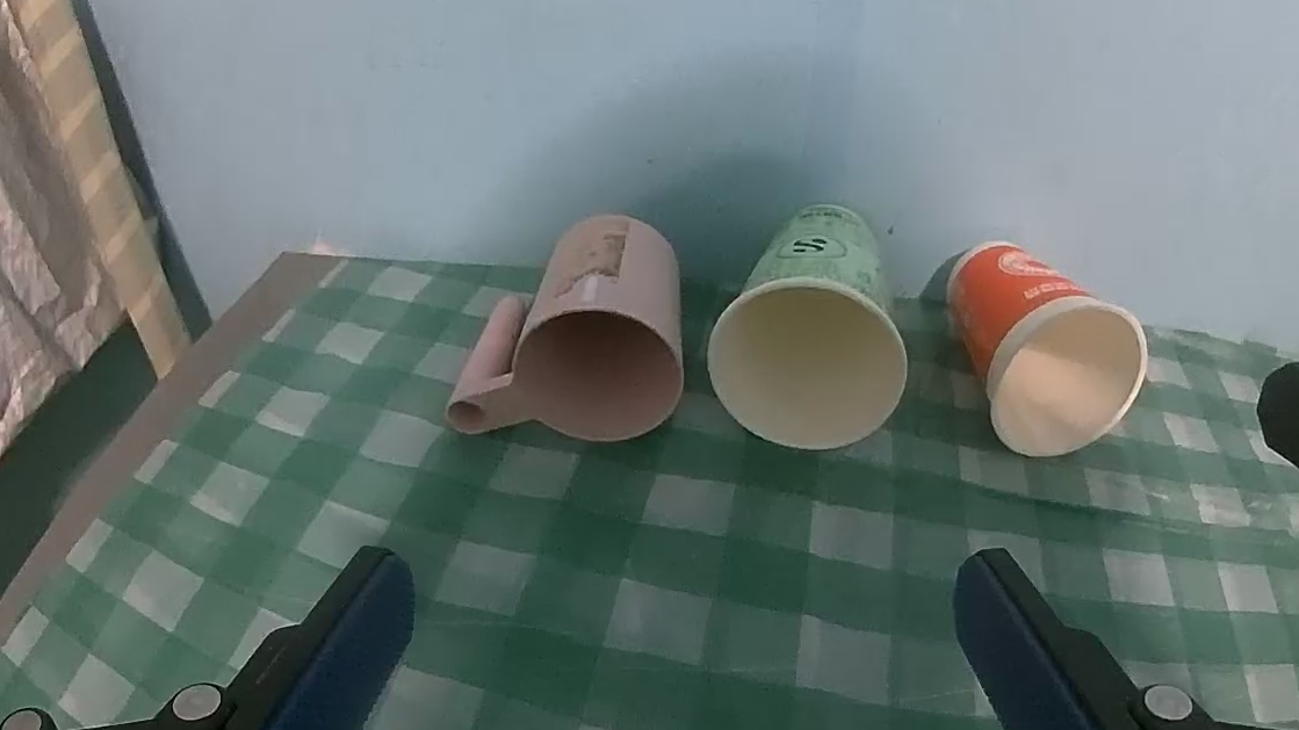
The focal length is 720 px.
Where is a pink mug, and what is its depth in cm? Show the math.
Pixel: (591, 362)
Edges: (562, 433), (577, 224)
Span in the image = sqrt((577 - 562)^2 + (433 - 224)^2) = 210 px
Physical span: about 10.4 cm
Depth = focal length * physical span / span in the image = 720 * 10.4 / 210 = 35.7 cm
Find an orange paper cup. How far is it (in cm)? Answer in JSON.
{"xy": [1062, 358], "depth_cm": 35.2}
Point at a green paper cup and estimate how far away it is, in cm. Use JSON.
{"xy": [810, 362], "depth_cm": 33.1}
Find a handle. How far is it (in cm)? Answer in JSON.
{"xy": [488, 399], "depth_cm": 31.8}
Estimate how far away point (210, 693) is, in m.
0.065
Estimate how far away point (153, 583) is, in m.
0.239
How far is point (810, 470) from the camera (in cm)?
31.8
